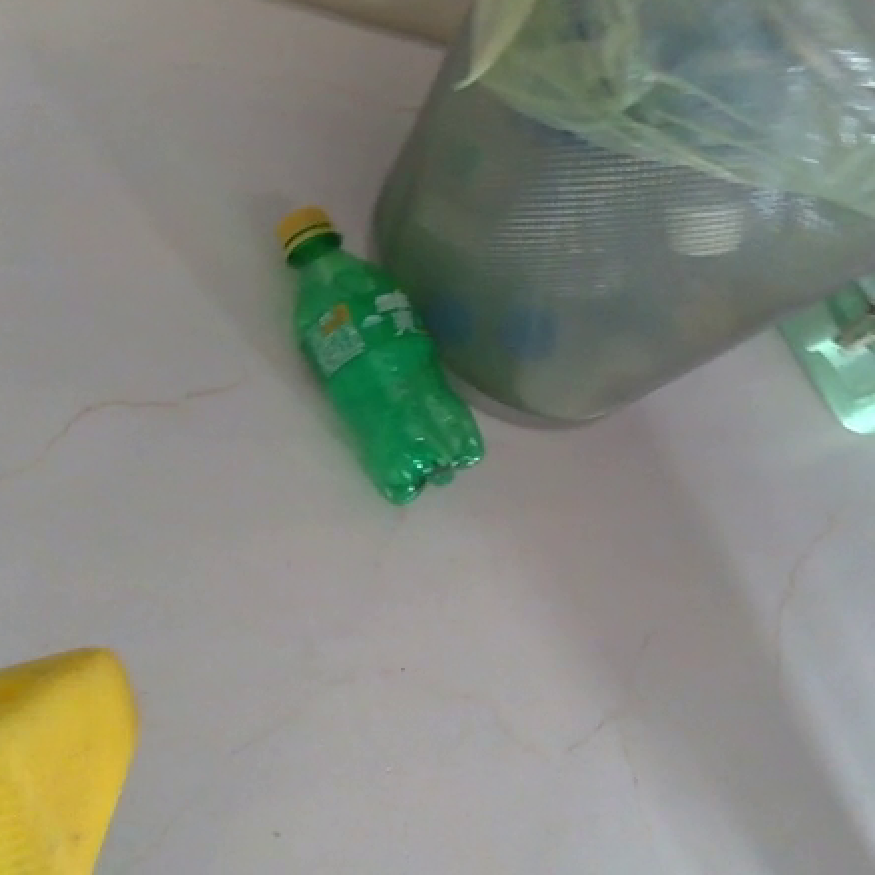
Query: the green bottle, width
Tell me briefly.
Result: 58 millimeters or so.
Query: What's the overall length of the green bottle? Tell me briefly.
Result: My estimate is 163 millimeters.
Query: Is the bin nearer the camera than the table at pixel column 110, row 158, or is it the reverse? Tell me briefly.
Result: the bin
